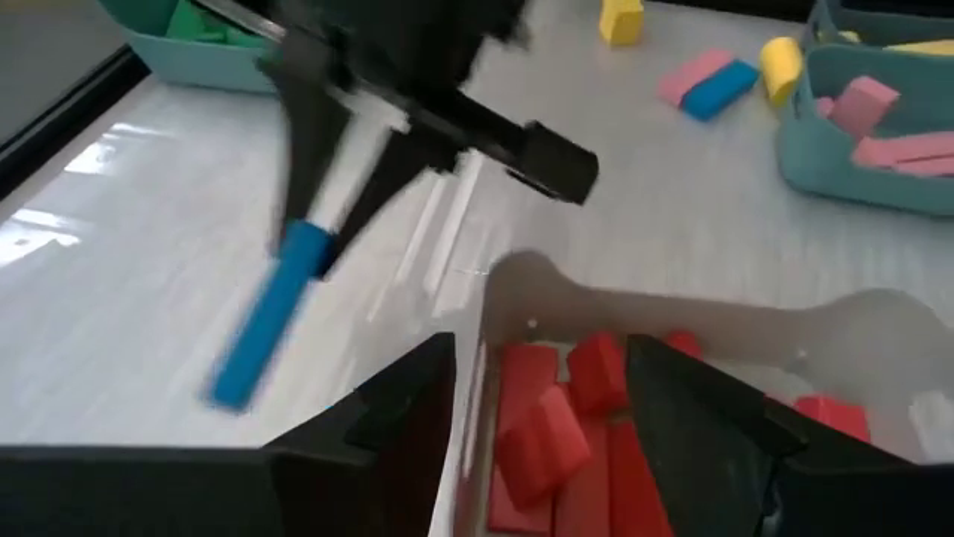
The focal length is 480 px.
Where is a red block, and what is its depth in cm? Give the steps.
Position in the image: (594, 360)
Endpoints: (591, 335), (601, 415)
Apparent size = √((601 - 591)² + (415 - 335)²) = 81 px
Actual size ≈ 4.1 cm
Depth = focal length × actual size / apparent size = 480 × 4.1 / 81 = 24.3 cm
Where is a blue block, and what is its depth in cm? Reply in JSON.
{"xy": [707, 99], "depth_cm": 40.0}
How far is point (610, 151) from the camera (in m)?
0.390
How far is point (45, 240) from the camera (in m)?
0.331
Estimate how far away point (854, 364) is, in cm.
24.1
